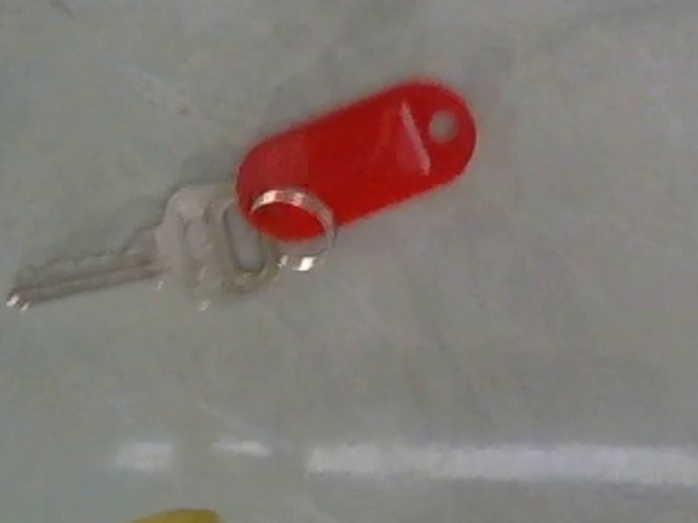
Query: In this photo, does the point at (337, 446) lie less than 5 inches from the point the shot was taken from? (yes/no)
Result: No
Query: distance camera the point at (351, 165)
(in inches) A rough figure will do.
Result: 7 inches
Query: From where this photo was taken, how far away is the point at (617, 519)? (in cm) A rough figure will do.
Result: 20 centimetres
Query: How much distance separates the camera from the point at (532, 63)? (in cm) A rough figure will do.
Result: 17 centimetres
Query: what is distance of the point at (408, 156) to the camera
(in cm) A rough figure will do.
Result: 17 centimetres
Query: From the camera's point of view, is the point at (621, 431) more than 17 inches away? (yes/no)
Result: No
